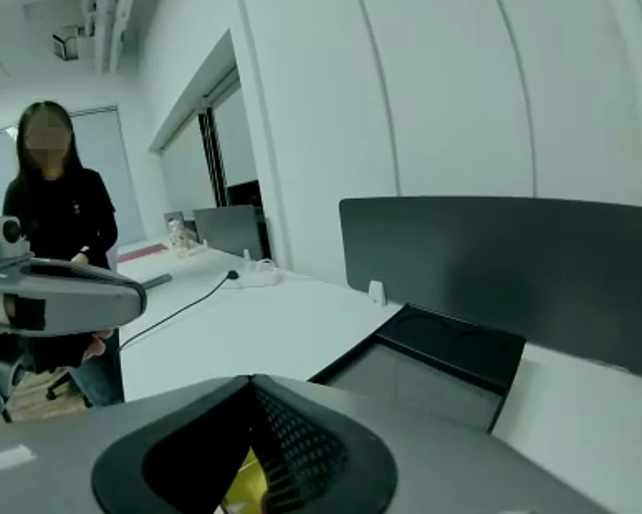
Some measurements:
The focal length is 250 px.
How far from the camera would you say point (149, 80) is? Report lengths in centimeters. 167.4 centimeters
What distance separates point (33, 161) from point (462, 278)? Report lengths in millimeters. 1186 millimeters
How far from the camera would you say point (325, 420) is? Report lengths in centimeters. 7.2 centimeters
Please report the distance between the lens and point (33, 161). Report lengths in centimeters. 41.4 centimeters
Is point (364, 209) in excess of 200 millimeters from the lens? yes
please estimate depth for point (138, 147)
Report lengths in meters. 2.107 meters
